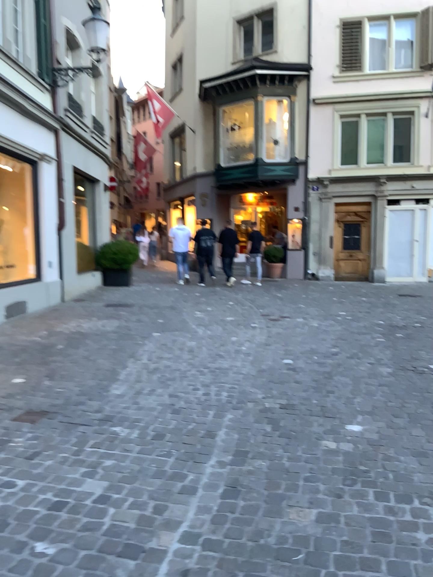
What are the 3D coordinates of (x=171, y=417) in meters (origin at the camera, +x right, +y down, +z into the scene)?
(-0.30, 0.92, 3.27)

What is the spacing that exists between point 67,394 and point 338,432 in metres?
2.01

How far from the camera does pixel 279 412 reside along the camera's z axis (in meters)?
3.34

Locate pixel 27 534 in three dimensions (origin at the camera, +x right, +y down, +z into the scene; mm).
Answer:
(-783, 1047, 1996)

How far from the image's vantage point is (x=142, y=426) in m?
3.11

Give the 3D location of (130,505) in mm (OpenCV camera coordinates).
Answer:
(-392, 1030, 2223)

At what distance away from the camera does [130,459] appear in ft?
8.70

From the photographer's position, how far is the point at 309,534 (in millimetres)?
2000

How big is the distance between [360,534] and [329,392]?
5.86 feet

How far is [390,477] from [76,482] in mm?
1572

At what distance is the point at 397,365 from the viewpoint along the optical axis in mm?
4445

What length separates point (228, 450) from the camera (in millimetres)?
2771

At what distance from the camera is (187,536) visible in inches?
79.2

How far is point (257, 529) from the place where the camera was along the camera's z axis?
6.71 ft

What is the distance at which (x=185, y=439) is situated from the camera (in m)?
2.92
